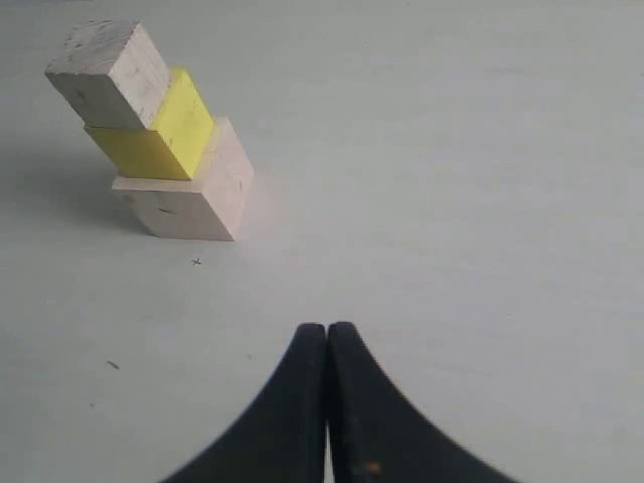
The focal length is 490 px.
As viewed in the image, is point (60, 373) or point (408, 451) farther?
point (60, 373)

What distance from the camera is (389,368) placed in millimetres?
363

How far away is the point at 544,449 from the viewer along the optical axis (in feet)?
1.042

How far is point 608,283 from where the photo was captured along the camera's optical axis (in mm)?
363

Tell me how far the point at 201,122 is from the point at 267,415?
34.5cm

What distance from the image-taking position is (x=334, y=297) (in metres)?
0.401

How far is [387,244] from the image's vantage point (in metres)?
0.416

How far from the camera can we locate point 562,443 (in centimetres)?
31.7

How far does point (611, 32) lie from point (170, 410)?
527mm

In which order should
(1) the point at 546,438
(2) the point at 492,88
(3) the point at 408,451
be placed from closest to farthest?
(3) the point at 408,451 < (1) the point at 546,438 < (2) the point at 492,88

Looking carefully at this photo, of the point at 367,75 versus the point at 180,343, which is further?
the point at 367,75

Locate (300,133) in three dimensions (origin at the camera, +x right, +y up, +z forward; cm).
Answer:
(-2.0, 9.0, 50.1)

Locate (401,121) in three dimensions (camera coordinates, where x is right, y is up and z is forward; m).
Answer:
(0.079, 0.098, 0.482)

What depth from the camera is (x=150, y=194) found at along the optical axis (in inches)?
15.74

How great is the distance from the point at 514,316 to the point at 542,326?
1.9 centimetres

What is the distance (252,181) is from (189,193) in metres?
0.102

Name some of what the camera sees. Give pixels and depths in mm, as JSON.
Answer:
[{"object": "medium wood cube", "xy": [110, 64], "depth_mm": 304}]

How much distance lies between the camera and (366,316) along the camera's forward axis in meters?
0.387
